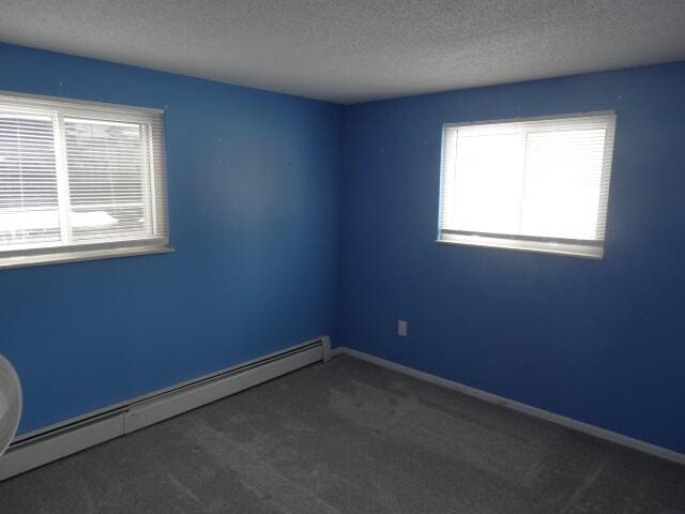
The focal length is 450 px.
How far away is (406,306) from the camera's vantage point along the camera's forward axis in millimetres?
3637

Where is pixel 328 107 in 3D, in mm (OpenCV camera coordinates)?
(-119, -1231, 3723)

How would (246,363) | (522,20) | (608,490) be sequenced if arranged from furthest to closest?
1. (246,363)
2. (608,490)
3. (522,20)

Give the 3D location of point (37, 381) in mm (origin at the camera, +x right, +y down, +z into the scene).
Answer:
(-1612, 660, 2391)

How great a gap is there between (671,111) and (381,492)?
247 centimetres

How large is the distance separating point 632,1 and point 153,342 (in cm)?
292

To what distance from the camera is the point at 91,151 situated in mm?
2520

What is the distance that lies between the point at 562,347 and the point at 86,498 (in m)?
2.77

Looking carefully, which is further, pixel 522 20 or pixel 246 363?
pixel 246 363

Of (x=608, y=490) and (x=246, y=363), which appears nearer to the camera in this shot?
(x=608, y=490)

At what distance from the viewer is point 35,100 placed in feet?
7.45

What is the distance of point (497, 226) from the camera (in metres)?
3.13

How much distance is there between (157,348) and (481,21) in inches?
99.8

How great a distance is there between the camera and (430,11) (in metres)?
1.70

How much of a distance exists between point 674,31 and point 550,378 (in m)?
2.02

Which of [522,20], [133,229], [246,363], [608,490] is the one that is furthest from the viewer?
[246,363]

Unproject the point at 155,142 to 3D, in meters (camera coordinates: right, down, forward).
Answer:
(-1.14, -0.70, 2.76)

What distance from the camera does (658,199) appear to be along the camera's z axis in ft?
8.05

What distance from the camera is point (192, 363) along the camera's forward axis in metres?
3.06

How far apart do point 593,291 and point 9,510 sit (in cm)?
324

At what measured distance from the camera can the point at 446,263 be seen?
336 centimetres

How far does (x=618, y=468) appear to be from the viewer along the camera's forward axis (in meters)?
2.45
